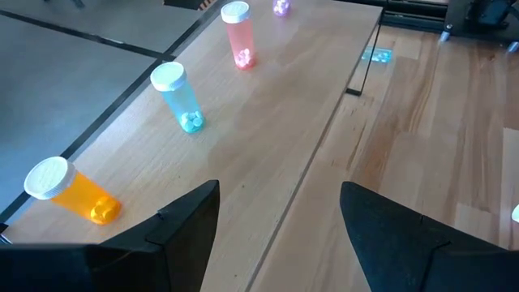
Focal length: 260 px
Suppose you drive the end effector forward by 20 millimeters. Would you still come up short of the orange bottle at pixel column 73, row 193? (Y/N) Y.
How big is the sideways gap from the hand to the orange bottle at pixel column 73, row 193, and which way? 132 millimeters to the left.
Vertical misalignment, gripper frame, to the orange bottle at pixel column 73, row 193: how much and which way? 30 millimeters down.
